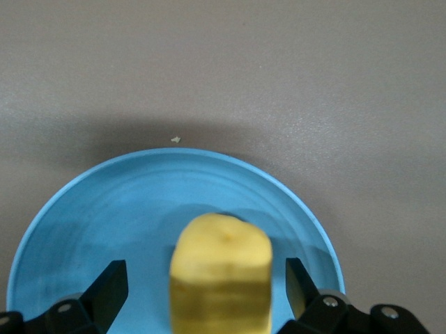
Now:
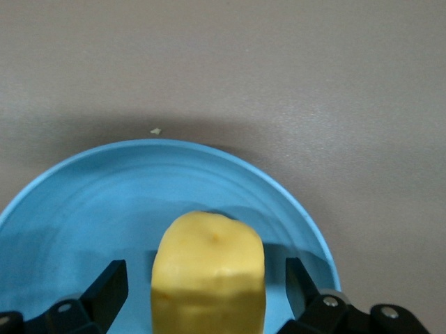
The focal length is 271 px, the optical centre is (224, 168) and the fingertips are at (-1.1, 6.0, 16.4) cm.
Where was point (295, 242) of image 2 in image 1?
[302, 242]
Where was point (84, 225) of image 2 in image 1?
[108, 224]
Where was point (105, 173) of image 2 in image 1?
[128, 178]
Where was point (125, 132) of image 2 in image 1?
[148, 140]
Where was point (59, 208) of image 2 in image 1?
[86, 209]
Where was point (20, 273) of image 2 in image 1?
[50, 265]
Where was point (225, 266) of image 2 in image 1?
[235, 262]
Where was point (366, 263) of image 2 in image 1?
[368, 263]
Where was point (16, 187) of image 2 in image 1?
[46, 189]
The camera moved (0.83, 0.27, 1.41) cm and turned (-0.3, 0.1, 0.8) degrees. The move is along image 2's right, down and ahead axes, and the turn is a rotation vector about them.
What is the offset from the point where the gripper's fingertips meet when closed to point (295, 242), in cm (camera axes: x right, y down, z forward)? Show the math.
Same point in image 1: (302, 242)
Lens distortion: small
With the camera's turn undone = (302, 242) rotated by (0.3, -0.1, -0.8) degrees = (302, 239)
Parallax in x = 302 - 295 = 7 px, too small to triangulate
Depth by eye: about 15.7 cm
Right of the camera = (x - centre x) * depth / focal length = (295 - 224) * 15.7 / 271 = 4.1 cm
Down from the camera = (y - centre y) * depth / focal length = (242 - 168) * 15.7 / 271 = 4.3 cm
From the fingertips = (right, down, depth) - fingertips = (4.1, 4.3, 15.7) - (-1.1, 6.0, 16.4) = (5.2, -1.7, -0.7) cm
Between the fingers? no
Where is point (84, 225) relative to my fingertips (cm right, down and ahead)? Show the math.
Same point in image 1: (108, 224)
Lens distortion: small
With the camera's turn undone = (108, 224) rotated by (0.3, -0.1, -0.8) degrees = (108, 224)
Parallax in x = 108 - 84 = 24 px
Pixels from centre = 108 - 224 = -116 px
Depth = (focal length * move right - pixels from centre * move ahead) / parallax = (271 * 0.83 - (-116) * 1.41) / 24 = (224.93 - (-163.56)) / 24 = 388.49 / 24 = 16.2 cm
Right of the camera: about -8.5 cm
Down from the camera: about 3.5 cm
From the fingertips = (right, down, depth) - fingertips = (-8.5, 3.5, 16.2) - (-1.1, 6.0, 16.4) = (-7.4, -2.5, -0.2) cm
Between the fingers? no
